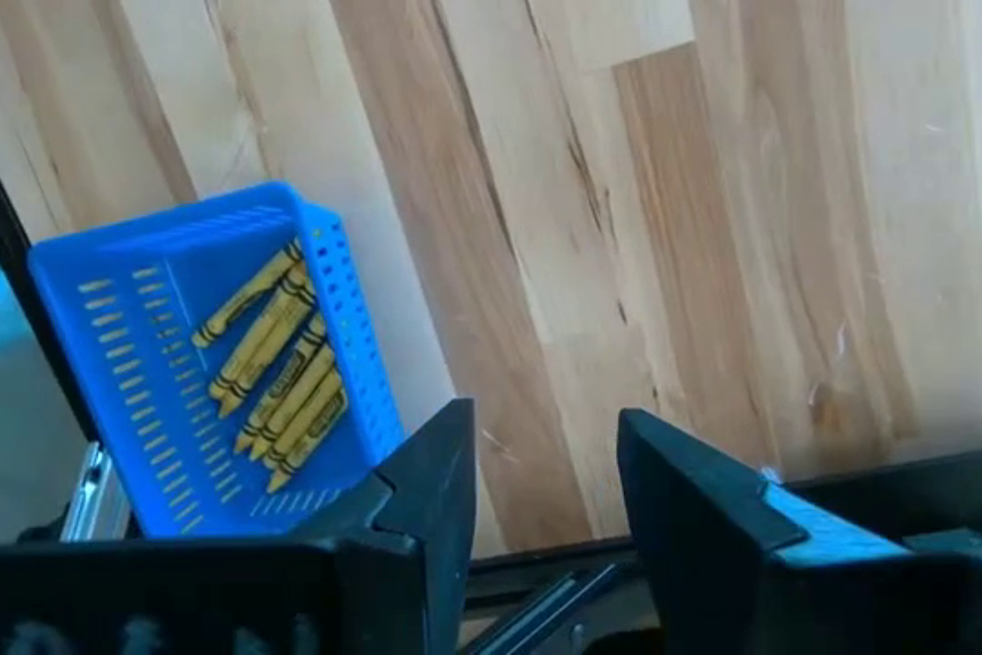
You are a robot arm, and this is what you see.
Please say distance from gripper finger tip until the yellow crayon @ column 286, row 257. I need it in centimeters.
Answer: 19.1
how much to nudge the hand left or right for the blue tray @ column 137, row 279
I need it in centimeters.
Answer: left by 17.4
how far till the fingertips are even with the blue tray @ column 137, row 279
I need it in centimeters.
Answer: 15.3
